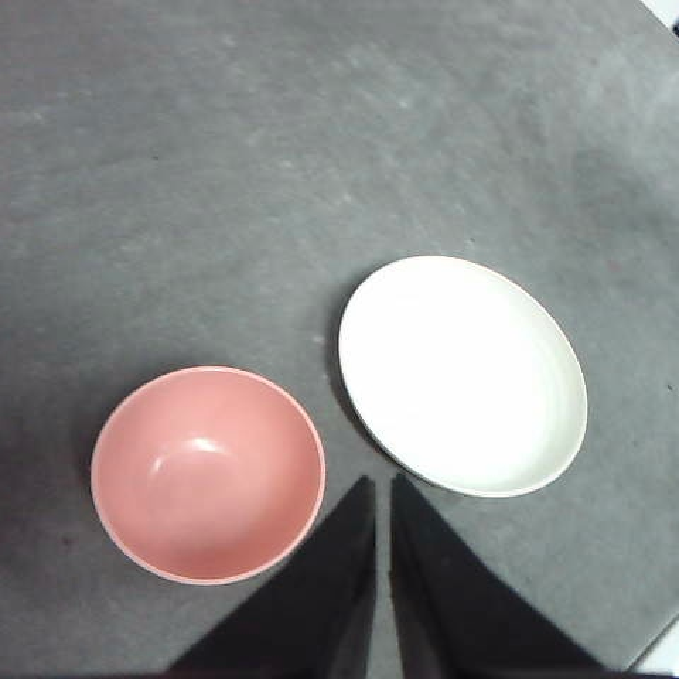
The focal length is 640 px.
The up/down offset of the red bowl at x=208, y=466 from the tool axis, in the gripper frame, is 5.6 inches down.
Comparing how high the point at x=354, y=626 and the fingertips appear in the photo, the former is lower.
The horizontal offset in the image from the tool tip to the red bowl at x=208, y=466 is 4.3 inches left.
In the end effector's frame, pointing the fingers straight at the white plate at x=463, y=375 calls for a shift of 2.4 inches right and 5.2 inches down.
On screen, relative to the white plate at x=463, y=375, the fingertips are lower.
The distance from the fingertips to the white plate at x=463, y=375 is 15.2 inches.
